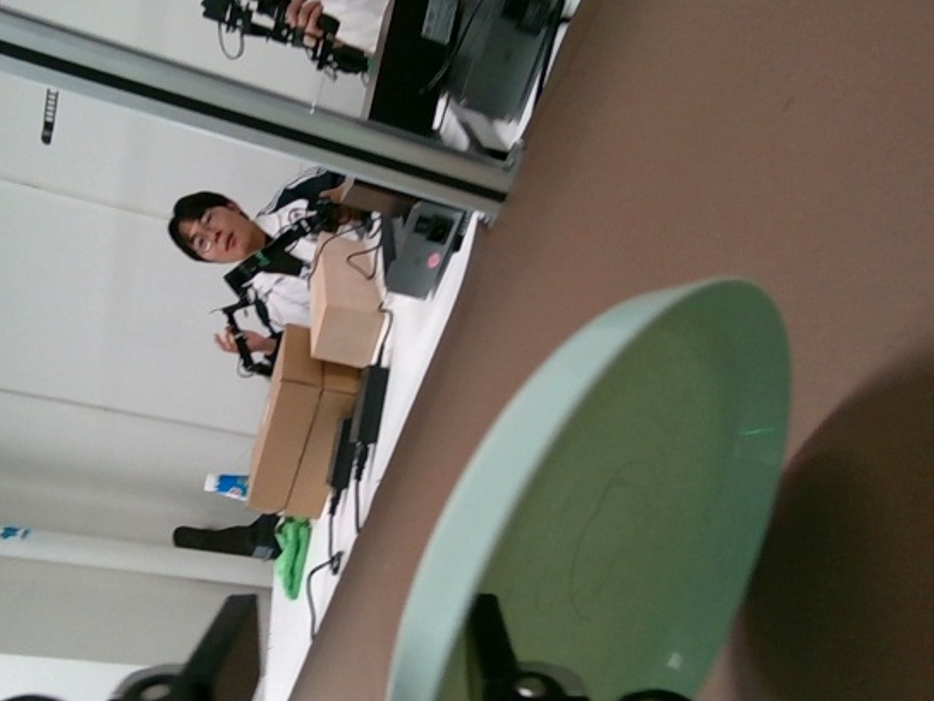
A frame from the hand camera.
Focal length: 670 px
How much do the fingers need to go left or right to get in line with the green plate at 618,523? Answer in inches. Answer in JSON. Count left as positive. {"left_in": -3}
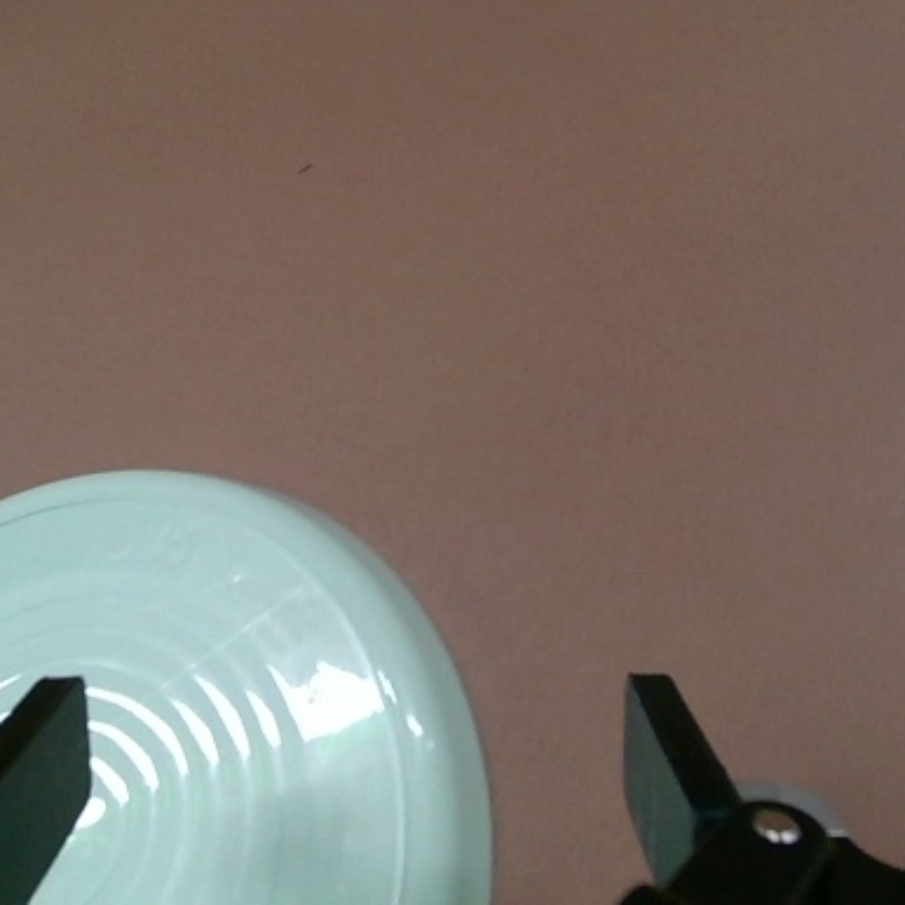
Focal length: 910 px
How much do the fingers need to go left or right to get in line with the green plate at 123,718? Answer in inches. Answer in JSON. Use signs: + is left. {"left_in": 2}
